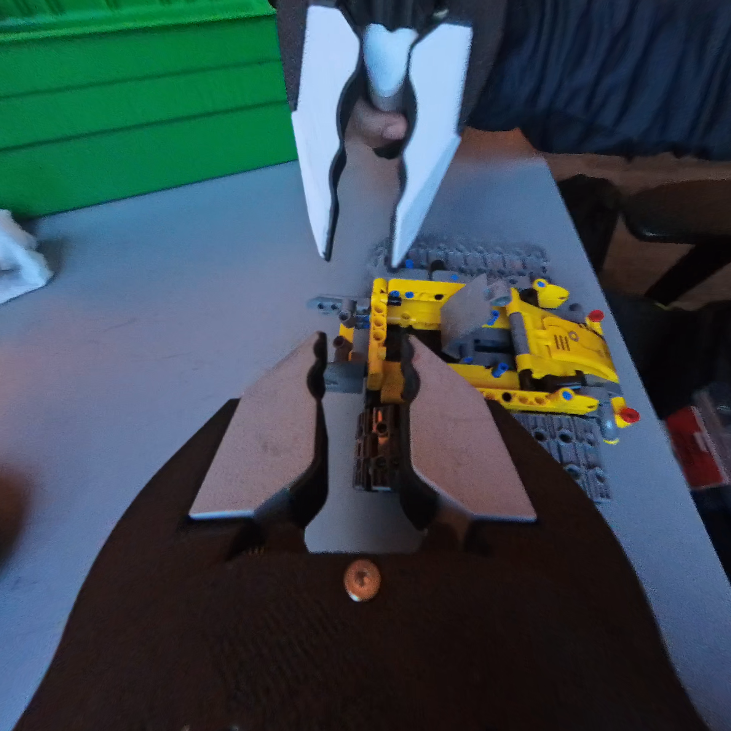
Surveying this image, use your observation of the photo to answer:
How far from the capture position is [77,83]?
0.189 metres

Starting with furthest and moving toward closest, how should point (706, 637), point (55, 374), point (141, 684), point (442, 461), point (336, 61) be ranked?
point (55, 374)
point (706, 637)
point (336, 61)
point (442, 461)
point (141, 684)

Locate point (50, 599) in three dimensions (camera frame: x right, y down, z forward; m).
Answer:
(-0.150, 0.112, 0.146)

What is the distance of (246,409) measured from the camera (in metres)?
0.090

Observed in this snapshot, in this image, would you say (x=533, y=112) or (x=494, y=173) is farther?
(x=494, y=173)

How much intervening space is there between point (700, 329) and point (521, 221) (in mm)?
221

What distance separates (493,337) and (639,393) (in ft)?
0.432

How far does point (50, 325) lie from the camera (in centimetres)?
20.7

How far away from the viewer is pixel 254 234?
0.252 metres

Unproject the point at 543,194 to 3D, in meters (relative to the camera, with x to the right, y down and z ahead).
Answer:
(0.171, -0.165, 0.295)

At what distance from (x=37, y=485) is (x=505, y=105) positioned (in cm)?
39.7

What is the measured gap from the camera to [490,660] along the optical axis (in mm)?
42

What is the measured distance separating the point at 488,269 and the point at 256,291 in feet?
0.534

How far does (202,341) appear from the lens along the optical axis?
209mm

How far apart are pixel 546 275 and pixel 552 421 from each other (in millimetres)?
96

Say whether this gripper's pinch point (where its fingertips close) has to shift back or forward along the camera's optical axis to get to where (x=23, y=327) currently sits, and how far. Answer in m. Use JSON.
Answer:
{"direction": "forward", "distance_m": 0.053}

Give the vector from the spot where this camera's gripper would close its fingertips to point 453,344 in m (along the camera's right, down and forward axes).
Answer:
(0.045, 0.004, 0.003)

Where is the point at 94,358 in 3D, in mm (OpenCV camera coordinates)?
(-176, -4, 199)

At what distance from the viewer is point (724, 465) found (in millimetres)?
239

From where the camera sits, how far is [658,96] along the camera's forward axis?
23.7cm

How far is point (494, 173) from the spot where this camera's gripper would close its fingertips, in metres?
0.264

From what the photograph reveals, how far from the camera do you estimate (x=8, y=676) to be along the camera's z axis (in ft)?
0.440

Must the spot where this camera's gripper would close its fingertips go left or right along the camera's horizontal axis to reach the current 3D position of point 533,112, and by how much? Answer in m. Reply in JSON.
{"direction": "right", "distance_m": 0.135}

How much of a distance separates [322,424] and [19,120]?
287mm

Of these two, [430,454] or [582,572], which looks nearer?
[582,572]

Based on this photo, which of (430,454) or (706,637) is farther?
(706,637)

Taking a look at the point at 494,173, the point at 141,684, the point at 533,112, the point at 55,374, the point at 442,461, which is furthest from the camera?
the point at 494,173
